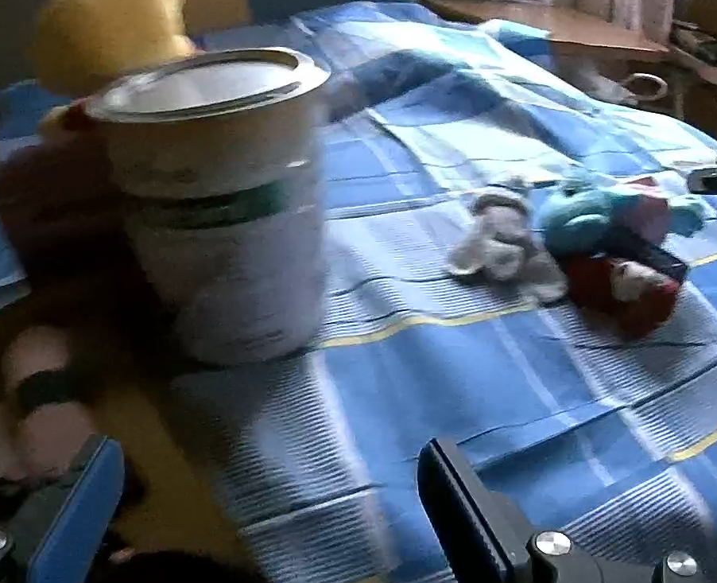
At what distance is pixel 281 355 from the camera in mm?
306

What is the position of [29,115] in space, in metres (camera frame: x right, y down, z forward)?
(-0.456, -0.262, 0.549)

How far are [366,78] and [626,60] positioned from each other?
2.740 ft

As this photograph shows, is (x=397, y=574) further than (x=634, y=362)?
No

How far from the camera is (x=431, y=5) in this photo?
117.3cm

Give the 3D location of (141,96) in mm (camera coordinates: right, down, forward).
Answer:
(-110, -104, 223)

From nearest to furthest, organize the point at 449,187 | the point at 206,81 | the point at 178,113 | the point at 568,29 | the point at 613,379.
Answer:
the point at 178,113
the point at 206,81
the point at 613,379
the point at 449,187
the point at 568,29

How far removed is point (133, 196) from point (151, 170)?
1.07 inches

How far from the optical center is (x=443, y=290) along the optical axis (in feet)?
1.175

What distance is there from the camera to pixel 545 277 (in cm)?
35.9

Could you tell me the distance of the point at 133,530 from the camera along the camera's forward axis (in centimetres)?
20.7

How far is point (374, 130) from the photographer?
56.9 cm

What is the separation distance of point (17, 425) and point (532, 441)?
299 mm

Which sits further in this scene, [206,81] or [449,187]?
[449,187]

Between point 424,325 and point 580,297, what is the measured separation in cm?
13.3

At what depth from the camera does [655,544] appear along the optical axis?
7.85 inches

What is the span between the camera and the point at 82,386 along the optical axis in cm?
24.8

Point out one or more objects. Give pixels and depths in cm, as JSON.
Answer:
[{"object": "tin can", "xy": [222, 200], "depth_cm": 22.3}]
